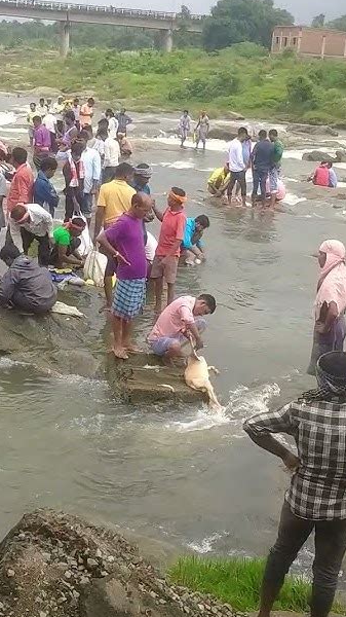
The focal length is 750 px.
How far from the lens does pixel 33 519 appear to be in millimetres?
3145

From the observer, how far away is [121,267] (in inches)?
274

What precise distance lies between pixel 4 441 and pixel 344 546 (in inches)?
125

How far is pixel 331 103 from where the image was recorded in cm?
4098

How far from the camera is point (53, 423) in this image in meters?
6.23

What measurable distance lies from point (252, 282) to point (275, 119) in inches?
1222

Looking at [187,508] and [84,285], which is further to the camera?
[84,285]

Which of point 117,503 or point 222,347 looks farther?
point 222,347

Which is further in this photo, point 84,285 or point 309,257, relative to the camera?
point 309,257

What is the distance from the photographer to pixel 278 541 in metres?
3.64

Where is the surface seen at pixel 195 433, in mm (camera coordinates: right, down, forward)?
(190, 1051, 6336)

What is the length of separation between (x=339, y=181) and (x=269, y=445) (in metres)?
18.5

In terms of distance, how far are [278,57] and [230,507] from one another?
58.5 m

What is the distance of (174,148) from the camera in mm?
26715

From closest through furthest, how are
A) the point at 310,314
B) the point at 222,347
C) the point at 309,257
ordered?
the point at 222,347, the point at 310,314, the point at 309,257

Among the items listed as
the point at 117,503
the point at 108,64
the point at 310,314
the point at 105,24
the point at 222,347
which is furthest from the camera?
the point at 105,24

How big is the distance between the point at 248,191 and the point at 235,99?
28.7 m

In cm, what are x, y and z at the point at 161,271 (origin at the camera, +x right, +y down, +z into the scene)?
(-13, -41, 848)

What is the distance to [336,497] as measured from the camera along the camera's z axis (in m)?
3.40

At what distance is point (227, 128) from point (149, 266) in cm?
2483

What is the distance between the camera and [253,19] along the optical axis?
252ft

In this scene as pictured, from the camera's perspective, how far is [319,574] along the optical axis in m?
3.59

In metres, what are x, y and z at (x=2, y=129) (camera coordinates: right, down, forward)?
(-6.69, -7.03, 29.73)
